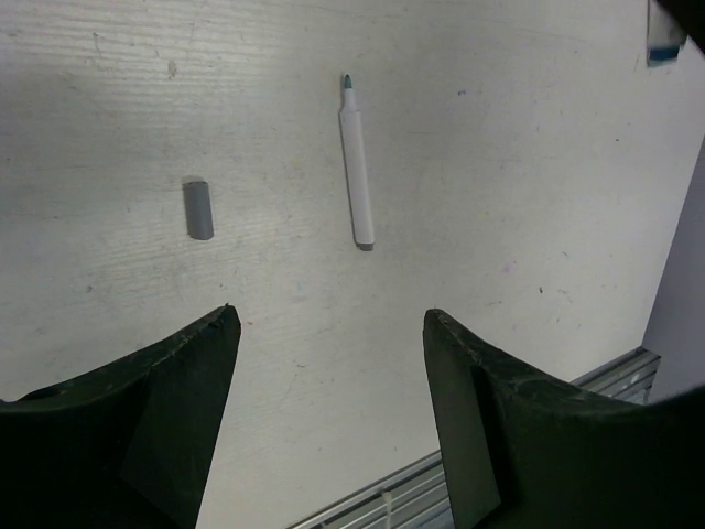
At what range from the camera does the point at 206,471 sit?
12.1 cm

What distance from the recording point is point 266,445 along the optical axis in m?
0.322

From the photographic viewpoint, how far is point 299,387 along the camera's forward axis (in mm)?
320

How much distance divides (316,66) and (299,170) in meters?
0.059

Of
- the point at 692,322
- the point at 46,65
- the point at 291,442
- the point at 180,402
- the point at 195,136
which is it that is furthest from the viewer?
the point at 692,322

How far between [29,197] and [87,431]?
179mm

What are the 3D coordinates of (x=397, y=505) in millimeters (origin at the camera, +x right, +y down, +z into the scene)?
(55, 245, 445)

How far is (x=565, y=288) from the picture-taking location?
0.469 meters

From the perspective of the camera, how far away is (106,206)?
8.45 inches

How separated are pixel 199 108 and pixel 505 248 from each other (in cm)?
28.4

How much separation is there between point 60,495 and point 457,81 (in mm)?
314

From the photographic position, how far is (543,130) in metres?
0.365

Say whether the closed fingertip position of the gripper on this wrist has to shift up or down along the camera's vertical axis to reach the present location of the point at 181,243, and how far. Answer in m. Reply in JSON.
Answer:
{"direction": "up", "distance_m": 0.031}

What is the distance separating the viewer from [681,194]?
53.8 centimetres

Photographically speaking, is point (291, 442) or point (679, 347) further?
point (679, 347)

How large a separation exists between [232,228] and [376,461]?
26.5 cm

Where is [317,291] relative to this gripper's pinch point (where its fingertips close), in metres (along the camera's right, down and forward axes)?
(-0.013, -0.001, 0.150)

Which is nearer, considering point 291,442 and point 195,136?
point 195,136

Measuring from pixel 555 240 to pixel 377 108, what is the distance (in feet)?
0.836

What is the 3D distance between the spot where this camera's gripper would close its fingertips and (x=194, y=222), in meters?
0.120

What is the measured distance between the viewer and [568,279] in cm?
46.6

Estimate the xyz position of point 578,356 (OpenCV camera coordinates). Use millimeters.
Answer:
(295, 110, 539)

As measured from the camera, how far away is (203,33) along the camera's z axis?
21.1 cm

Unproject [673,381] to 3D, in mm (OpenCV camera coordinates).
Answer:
(514, 177, 668)

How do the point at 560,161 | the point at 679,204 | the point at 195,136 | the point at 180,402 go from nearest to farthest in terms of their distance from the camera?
the point at 180,402, the point at 195,136, the point at 560,161, the point at 679,204

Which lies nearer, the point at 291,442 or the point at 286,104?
the point at 286,104

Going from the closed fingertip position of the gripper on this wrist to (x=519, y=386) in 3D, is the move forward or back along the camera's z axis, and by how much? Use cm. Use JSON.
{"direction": "back", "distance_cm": 7.0}
